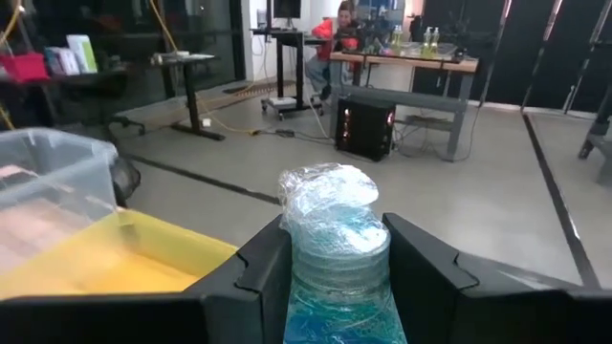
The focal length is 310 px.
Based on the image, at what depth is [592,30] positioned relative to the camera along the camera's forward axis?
11.706ft

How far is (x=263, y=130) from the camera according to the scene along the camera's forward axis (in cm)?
327.4

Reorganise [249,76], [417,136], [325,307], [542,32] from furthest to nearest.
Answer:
1. [249,76]
2. [542,32]
3. [417,136]
4. [325,307]

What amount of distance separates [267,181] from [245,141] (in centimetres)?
80.6

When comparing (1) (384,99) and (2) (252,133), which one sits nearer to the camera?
(1) (384,99)

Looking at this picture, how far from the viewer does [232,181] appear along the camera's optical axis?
2334 millimetres

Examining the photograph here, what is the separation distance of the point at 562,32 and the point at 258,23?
361.6 centimetres

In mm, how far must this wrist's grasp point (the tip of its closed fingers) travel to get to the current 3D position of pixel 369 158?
2695

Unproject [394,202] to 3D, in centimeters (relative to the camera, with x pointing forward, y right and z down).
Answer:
(214.2, 56.7, 21.2)

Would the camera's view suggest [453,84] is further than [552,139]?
No

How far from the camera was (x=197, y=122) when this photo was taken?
3.095m

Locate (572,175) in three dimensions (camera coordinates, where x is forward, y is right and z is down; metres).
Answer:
(2.585, 2.187, 0.035)

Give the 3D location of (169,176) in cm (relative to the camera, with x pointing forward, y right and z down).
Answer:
(236.4, -108.7, 3.8)

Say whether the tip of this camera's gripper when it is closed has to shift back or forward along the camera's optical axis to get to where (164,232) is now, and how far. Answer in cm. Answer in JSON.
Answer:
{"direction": "forward", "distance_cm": 28.1}

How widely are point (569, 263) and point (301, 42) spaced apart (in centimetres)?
287.9

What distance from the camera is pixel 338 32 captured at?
3171 mm

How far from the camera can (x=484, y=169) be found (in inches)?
103.34

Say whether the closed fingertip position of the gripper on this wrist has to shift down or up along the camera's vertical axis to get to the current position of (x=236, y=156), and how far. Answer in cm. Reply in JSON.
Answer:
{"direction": "up", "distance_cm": 15.0}

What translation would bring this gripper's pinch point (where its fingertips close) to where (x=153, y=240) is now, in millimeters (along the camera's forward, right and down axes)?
(292, -217, 71)

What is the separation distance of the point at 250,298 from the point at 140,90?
4363 mm

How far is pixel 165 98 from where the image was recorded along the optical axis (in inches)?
161.87

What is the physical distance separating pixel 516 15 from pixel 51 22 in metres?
4.952

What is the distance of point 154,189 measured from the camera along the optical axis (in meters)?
2.190

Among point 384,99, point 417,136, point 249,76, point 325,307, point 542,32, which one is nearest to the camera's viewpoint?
point 325,307

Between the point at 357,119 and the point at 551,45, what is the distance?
2.975 metres

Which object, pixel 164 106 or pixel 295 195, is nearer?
pixel 295 195

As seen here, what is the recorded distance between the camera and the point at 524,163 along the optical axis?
2.749m
